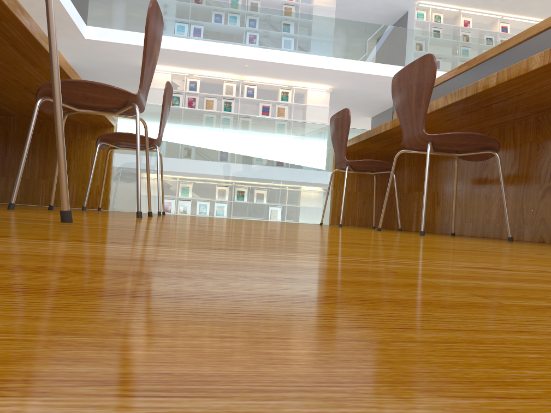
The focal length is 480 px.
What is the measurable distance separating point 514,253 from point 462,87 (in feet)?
8.00

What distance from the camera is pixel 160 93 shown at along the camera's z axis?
9.34 metres

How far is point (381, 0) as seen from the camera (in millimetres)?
10229

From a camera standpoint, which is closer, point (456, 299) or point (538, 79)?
point (456, 299)

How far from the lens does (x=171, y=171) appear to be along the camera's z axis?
11.2 feet

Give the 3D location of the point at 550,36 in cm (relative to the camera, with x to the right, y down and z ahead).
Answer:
(124, -77, 219)

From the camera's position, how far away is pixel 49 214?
3.77 feet

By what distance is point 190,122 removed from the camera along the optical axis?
3455mm

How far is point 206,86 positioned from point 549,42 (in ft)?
33.3

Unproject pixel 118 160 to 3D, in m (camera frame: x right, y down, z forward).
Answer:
(-1.08, -0.32, 3.33)

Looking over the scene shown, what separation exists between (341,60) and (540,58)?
7528mm

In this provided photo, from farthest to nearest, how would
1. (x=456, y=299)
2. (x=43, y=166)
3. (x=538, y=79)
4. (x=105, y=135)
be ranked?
(x=43, y=166)
(x=105, y=135)
(x=538, y=79)
(x=456, y=299)

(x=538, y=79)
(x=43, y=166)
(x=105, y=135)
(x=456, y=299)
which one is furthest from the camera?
(x=43, y=166)

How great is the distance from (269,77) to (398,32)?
2.56 metres

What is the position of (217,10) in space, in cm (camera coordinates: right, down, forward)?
(-102, -343, 845)

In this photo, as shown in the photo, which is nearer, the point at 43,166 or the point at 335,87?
the point at 43,166

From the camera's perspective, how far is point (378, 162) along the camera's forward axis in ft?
9.12

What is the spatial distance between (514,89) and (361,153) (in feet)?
6.26

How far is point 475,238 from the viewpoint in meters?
1.91

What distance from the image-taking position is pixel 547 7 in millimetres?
10065

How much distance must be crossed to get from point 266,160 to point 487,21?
9.43 m

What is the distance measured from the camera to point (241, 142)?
11.6ft

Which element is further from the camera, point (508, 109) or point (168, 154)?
point (168, 154)
